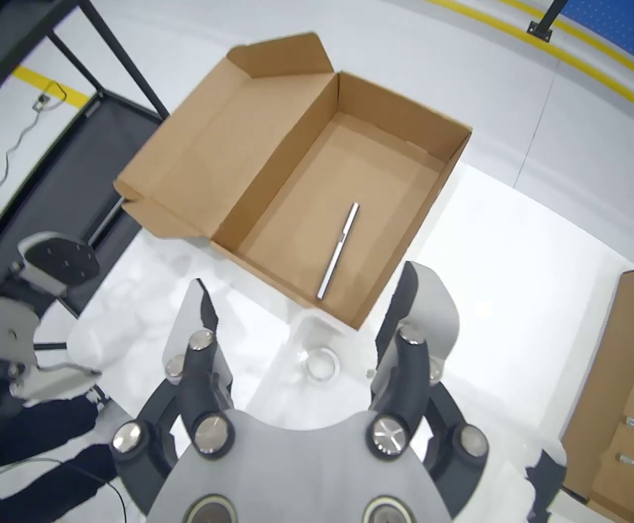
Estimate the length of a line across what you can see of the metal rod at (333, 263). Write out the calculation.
Real size ≈ 15.2 cm
Edge pixels: (319, 299), (357, 203)
Size in the image = sqrt((357 - 319)^2 + (299 - 203)^2) = 103 px
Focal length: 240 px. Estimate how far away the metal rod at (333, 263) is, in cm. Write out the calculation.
Depth = focal length * real size / size in the image = 240 * 15.2 / 103 = 35.4 cm
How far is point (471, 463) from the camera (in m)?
0.06
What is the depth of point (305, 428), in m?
0.31
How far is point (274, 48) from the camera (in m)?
0.38
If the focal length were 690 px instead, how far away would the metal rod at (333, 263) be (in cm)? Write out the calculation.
Depth = focal length * real size / size in the image = 690 * 15.2 / 103 = 101.8 cm
